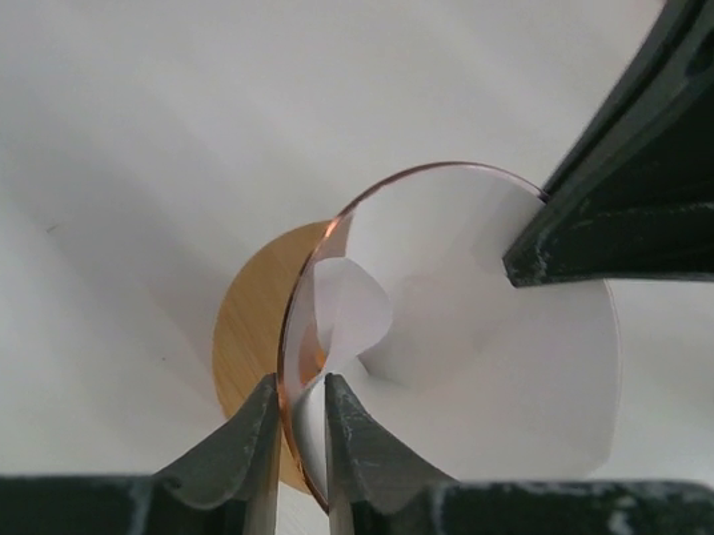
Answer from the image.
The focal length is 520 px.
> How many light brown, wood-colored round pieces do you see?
one
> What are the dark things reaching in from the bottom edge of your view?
gripper jaws
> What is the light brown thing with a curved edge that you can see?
a round wooden piece
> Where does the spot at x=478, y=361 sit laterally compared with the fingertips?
0.063 m right
